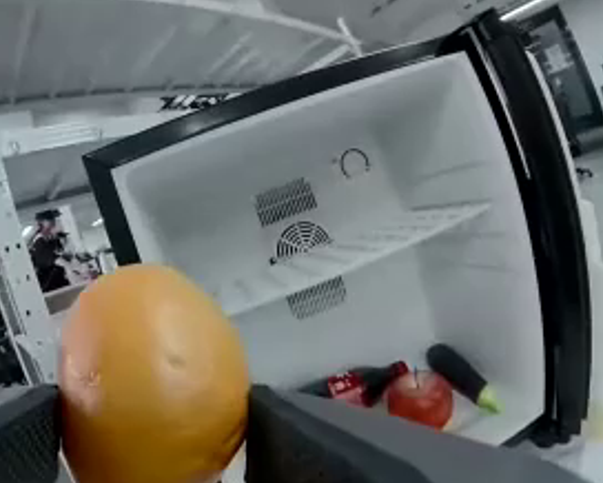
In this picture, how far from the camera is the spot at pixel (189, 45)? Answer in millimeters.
about 1163 millimeters
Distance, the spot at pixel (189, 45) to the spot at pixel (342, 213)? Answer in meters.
about 1.082 meters
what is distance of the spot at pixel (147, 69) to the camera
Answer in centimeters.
about 117.7 centimeters
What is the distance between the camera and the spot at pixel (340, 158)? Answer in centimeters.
about 52.0 centimeters
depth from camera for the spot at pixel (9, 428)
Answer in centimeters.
about 5.7 centimeters
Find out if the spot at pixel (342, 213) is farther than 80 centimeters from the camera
nope
